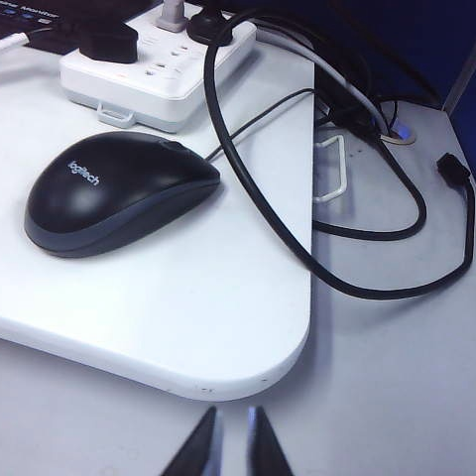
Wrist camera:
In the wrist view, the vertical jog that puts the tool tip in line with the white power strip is 1.9 centimeters up.
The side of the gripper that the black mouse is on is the left.
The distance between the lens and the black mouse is 21.6 centimeters.
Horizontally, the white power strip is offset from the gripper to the left.
